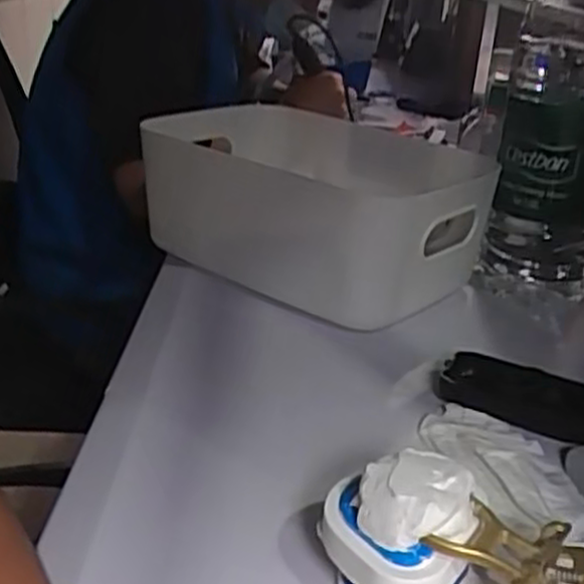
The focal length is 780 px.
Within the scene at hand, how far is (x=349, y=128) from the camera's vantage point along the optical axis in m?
0.775

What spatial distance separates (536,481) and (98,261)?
725 mm

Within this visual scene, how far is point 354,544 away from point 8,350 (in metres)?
0.888

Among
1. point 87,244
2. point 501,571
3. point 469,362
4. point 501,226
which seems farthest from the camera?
point 87,244

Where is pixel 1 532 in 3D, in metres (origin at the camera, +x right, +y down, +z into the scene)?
(-0.119, 0.099, 0.321)

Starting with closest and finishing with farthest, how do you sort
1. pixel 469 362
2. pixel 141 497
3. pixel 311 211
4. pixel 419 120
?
pixel 141 497
pixel 469 362
pixel 311 211
pixel 419 120

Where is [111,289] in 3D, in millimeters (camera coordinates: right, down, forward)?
(-237, -2, 1030)

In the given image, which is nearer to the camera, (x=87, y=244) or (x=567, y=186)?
(x=567, y=186)

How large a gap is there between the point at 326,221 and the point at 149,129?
0.622ft

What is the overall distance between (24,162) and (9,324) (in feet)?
0.743

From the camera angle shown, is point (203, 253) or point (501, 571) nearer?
point (501, 571)

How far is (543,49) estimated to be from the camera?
0.671 meters

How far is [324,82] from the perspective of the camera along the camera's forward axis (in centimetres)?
106.4

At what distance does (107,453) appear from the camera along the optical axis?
47.8 centimetres

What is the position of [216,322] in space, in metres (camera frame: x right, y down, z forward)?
(-0.058, 0.023, 0.602)

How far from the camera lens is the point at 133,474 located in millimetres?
459

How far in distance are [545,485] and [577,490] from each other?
0.72 inches

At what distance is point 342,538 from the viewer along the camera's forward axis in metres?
0.338

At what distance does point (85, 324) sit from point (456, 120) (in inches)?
27.61

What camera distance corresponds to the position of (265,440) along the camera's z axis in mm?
479

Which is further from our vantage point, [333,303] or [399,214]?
[333,303]

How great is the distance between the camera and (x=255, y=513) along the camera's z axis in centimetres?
42.7

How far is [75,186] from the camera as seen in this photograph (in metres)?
1.015
